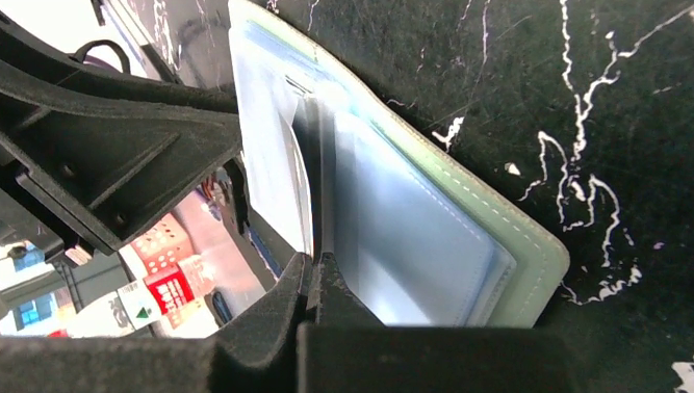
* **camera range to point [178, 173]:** 20.7 cm
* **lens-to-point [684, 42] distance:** 6.5 cm
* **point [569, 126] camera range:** 8.5 cm
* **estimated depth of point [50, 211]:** 18.6 cm
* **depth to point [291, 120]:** 17.1 cm
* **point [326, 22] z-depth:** 14.1 cm
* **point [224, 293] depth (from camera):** 62.0 cm
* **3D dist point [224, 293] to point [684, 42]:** 61.7 cm
